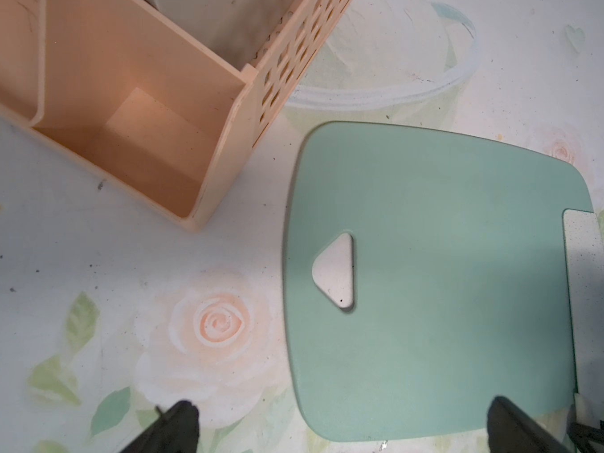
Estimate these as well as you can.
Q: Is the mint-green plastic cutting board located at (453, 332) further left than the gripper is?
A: no
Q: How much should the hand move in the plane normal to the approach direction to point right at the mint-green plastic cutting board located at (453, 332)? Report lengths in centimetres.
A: 9.5 centimeters right, then 10.8 centimeters down
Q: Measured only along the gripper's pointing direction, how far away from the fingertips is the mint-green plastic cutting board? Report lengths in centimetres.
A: 13.0 centimeters
